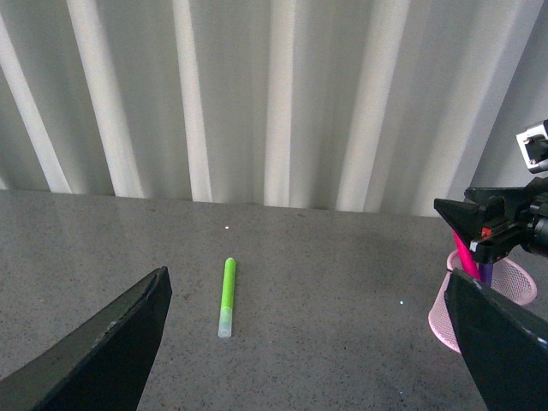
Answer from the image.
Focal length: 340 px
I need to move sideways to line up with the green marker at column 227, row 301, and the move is 6.9 centimetres left.
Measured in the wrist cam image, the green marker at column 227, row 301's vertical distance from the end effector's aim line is 25.8 centimetres down.
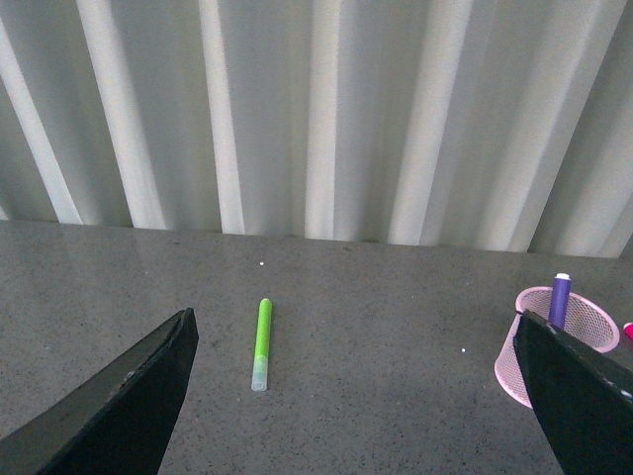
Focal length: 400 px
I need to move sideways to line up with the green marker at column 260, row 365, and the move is 6.9 centimetres left.
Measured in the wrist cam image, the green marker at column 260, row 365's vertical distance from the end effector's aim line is 26.0 centimetres down.
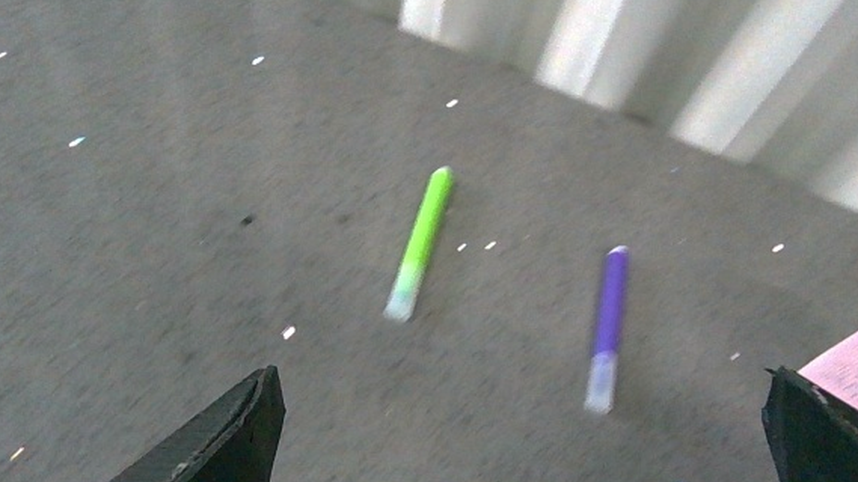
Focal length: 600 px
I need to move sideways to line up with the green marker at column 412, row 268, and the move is 4.3 centimetres left.
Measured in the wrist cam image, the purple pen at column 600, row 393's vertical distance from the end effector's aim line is 19.0 centimetres down.
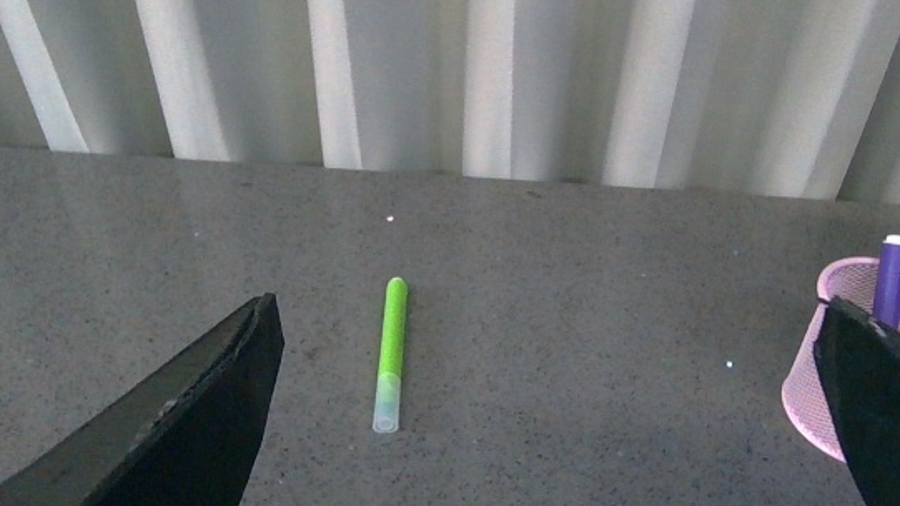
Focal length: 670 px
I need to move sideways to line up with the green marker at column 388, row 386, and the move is 6.9 centimetres left.
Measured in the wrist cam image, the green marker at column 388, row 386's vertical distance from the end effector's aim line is 26.0 centimetres down.
